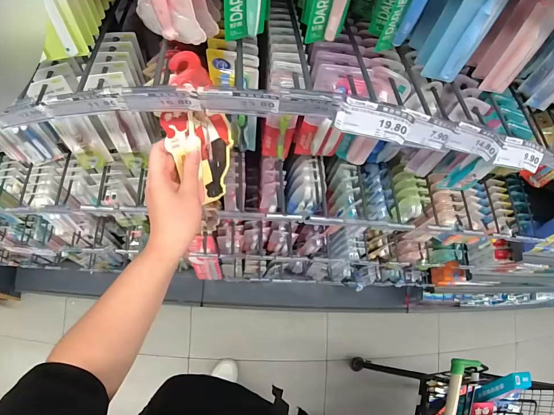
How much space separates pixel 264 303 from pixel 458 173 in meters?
1.07

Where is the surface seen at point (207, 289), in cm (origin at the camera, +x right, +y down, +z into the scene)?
(-27.7, 33.3, 137.0)

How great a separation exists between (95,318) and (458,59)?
508 mm

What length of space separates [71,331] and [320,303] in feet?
4.08

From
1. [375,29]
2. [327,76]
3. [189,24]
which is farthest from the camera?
[327,76]

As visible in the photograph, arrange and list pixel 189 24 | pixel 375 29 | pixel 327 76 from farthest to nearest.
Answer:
pixel 327 76
pixel 375 29
pixel 189 24

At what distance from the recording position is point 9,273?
1201 millimetres

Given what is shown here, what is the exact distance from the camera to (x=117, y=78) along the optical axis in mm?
364

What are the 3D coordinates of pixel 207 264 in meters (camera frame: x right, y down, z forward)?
(-0.198, 0.164, 0.985)

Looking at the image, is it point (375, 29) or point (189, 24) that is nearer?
point (189, 24)

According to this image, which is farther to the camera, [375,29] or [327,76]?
[327,76]

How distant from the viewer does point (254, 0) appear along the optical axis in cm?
27.5

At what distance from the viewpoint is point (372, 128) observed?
13.59 inches

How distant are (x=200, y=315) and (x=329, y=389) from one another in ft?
2.21

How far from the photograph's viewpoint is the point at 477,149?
0.37 meters

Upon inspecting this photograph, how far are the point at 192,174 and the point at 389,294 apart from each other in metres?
1.28

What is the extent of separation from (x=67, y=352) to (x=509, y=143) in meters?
0.58

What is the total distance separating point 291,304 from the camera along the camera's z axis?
4.820 ft

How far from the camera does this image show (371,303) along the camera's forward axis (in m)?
1.49

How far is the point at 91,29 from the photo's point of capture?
0.30 metres

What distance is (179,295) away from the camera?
133.2cm

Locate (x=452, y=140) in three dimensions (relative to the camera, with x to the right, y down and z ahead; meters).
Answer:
(0.201, -0.080, 0.359)
